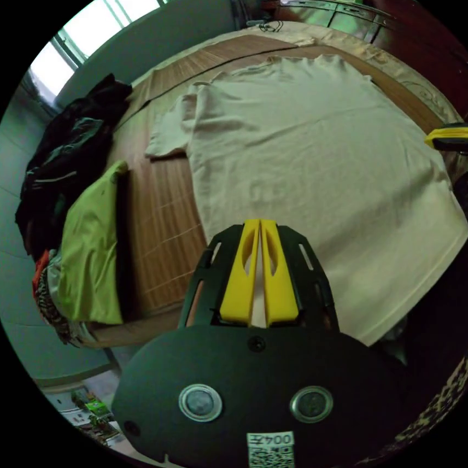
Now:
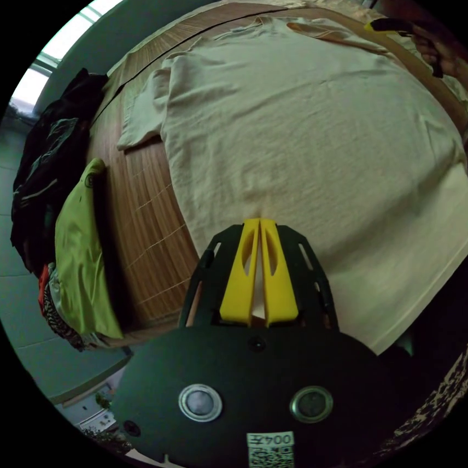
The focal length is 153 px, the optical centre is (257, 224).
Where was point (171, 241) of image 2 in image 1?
[186, 237]
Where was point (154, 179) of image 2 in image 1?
[178, 186]
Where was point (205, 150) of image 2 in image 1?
[223, 168]
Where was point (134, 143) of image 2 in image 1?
[161, 154]
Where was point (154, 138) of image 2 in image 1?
[180, 154]
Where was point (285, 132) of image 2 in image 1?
[285, 159]
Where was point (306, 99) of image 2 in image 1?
[304, 134]
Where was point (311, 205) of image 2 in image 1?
[302, 214]
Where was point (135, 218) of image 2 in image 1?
[155, 216]
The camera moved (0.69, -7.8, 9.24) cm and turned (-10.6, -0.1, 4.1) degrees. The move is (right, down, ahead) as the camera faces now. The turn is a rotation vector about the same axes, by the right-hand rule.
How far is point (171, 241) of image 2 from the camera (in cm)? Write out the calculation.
Same point in image 1: (186, 237)
Lens distortion: too large to triangulate
Depth ~ 39.2 cm
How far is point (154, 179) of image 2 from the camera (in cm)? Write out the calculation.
Same point in image 1: (178, 186)
Lens distortion: too large to triangulate
Depth ~ 41.8 cm
